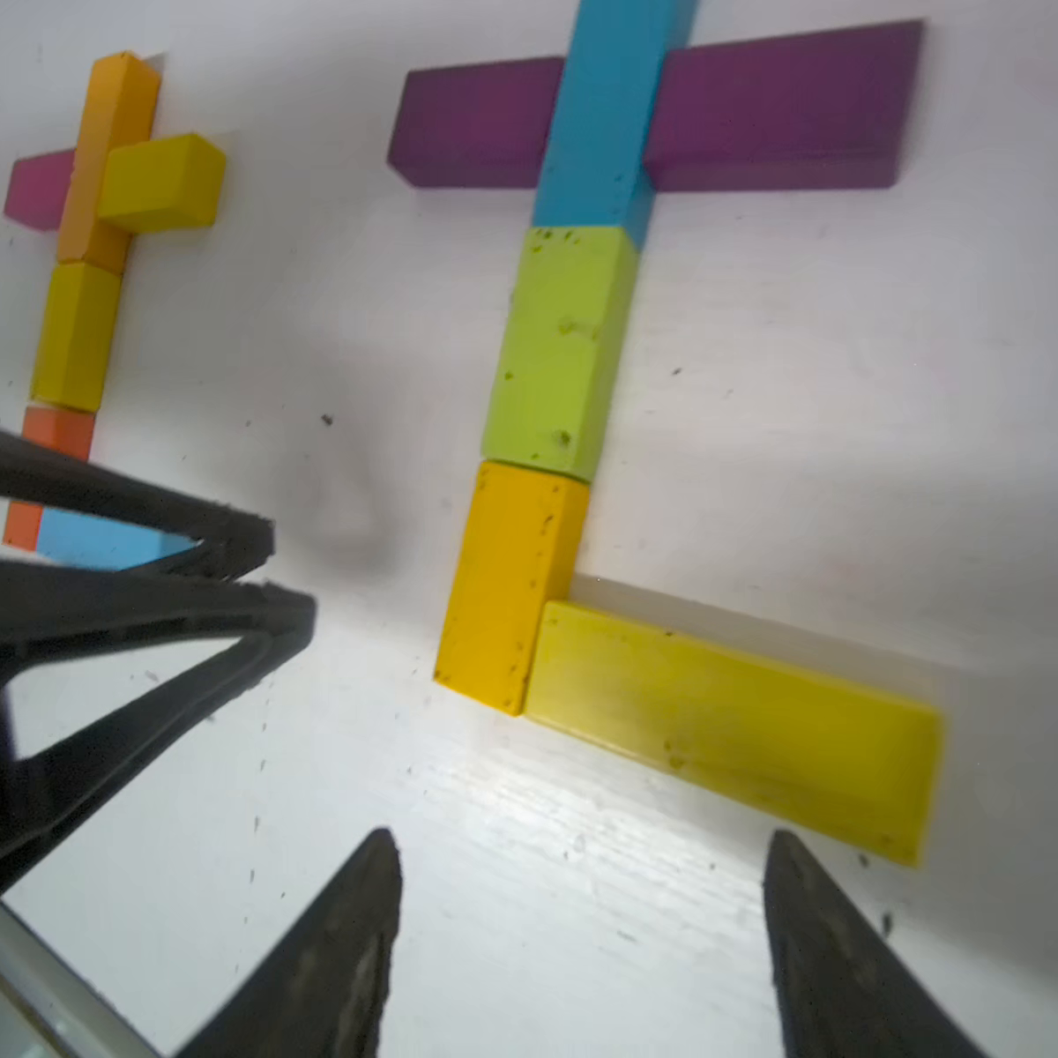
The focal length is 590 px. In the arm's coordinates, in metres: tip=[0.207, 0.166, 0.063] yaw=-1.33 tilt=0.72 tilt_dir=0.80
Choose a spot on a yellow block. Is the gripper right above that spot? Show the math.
Yellow block: at (802, 743)
Where the gripper would land: (670, 771)
Error right in the picture ≈ 0.033 m
Error up in the picture ≈ 0.012 m
Picture right, in the arm's axes = (cos(yaw), sin(yaw)) = (cos(-1.33), sin(-1.33)) = (0.238, -0.971)
Picture up, in the arm's axes = (-sin(yaw), cos(yaw)) = (0.971, 0.238)
Move = error right * picture right + error up * picture up = 0.033 * (0.238, -0.971) + 0.012 * (0.971, 0.238) = (0.020, -0.029) m
New position = tip + move = (0.207, 0.166) + (0.020, -0.029) = (0.227, 0.137) m
Length of the move = sqrt(0.020^2 + (-0.029)^2) = 0.035 m
Lined up (within 0.02 m)? 0.035 >= 0.02, so no
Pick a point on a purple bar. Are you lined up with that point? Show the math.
Purple bar: at (785, 112)
Where the gripper would land: (670, 771)
Error right in the picture ≈ 0.034 m
Error up in the picture ≈ 0.145 m
Picture right, in the arm's axes = (cos(yaw), sin(yaw)) = (cos(-1.33), sin(-1.33)) = (0.238, -0.971)
Picture up, in the arm's axes = (-sin(yaw), cos(yaw)) = (0.971, 0.238)
Move = error right * picture right + error up * picture up = 0.034 * (0.238, -0.971) + 0.145 * (0.971, 0.238) = (0.149, 0.001) m
New position = tip + move = (0.207, 0.166) + (0.149, 0.001) = (0.356, 0.167) m
Length of the move = sqrt(0.149^2 + 0.001^2) = 0.149 m
Lined up (within 0.02 m)? 0.149 >= 0.02, so no
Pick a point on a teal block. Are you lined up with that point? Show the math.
Teal block: at (596, 189)
Where the gripper would land: (670, 771)
Error right in the picture ≈ -0.014 m
Error up in the picture ≈ 0.140 m
Picture right, in the arm's axes = (cos(yaw), sin(yaw)) = (cos(-1.33), sin(-1.33)) = (0.238, -0.971)
Picture up, in the arm's axes = (-sin(yaw), cos(yaw)) = (0.971, 0.238)
Move = error right * picture right + error up * picture up = -0.014 * (0.238, -0.971) + 0.140 * (0.971, 0.238) = (0.133, 0.047) m
New position = tip + move = (0.207, 0.166) + (0.133, 0.047) = (0.340, 0.213) m
Length of the move = sqrt(0.133^2 + 0.047^2) = 0.141 m
Lined up (within 0.02 m)? 0.141 >= 0.02, so no
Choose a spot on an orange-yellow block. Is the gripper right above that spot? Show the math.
Orange-yellow block: at (120, 104)
Where the gripper would land: (670, 771)
Error right in the picture ≈ -0.242 m
Error up in the picture ≈ 0.243 m
Picture right, in the arm's axes = (cos(yaw), sin(yaw)) = (cos(-1.33), sin(-1.33)) = (0.238, -0.971)
Picture up, in the arm's axes = (-sin(yaw), cos(yaw)) = (0.971, 0.238)
Move = error right * picture right + error up * picture up = -0.242 * (0.238, -0.971) + 0.243 * (0.971, 0.238) = (0.178, 0.293) m
New position = tip + move = (0.207, 0.166) + (0.178, 0.293) = (0.385, 0.459) m
Length of the move = sqrt(0.178^2 + 0.293^2) = 0.343 m
Lined up (within 0.02 m)? 0.343 >= 0.02, so no
